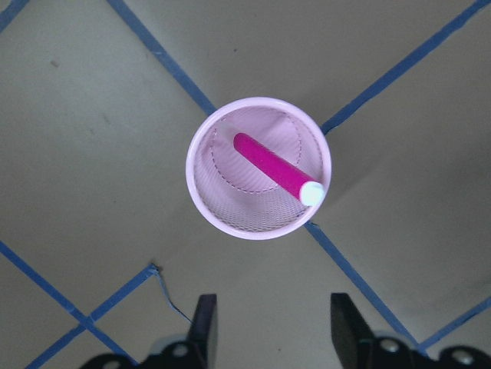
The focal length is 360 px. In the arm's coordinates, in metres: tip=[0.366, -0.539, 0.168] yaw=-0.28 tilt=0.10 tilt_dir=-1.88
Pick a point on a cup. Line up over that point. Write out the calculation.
Cup: at (231, 219)
Going straight down, the gripper lands at: (260, 207)
Offset right in the image ≈ -0.023 m
Offset up in the image ≈ 0.016 m (measured parallel to the ground, though from here the point appears below the landing spot)
Image right, in the arm's axes = (cos(yaw), sin(yaw)) = (cos(-0.28), sin(-0.28)) = (0.961, -0.276)
Image up, in the arm's axes = (-sin(yaw), cos(yaw)) = (0.276, 0.961)
Move = offset right × image right + offset up × image up = -0.023 × (0.961, -0.276) + 0.016 × (0.276, 0.961) = (-0.018, 0.022) m
Target = tip + move = (0.366, -0.539) + (-0.018, 0.022) = (0.348, -0.517) m
Length of the move = √((-0.018)² + 0.022²) = 0.028 m
Lined up to begin with (within 0.02 m)? 0.028 ≥ 0.02, so no
